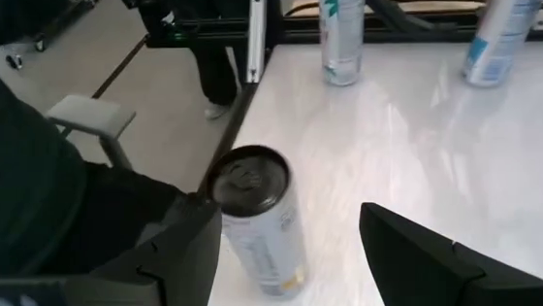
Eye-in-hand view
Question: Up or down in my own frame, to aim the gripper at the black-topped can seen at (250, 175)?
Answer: down

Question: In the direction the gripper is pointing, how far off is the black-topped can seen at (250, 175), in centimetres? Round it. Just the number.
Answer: 8

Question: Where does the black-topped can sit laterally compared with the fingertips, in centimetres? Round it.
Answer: left by 2

